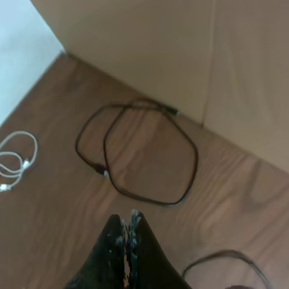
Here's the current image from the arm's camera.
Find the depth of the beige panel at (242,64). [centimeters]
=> That's 32.0 centimetres.
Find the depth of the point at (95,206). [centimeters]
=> That's 52.4 centimetres.
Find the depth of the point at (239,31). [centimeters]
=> That's 28.0 centimetres.
